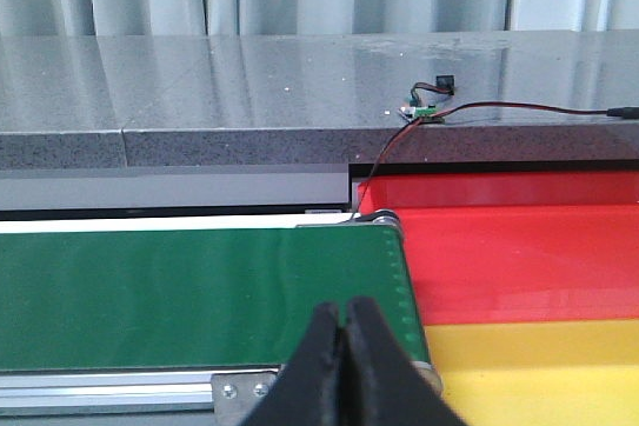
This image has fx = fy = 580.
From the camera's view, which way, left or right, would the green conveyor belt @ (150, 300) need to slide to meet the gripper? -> Right.
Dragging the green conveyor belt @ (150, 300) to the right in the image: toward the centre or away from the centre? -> Toward the centre.
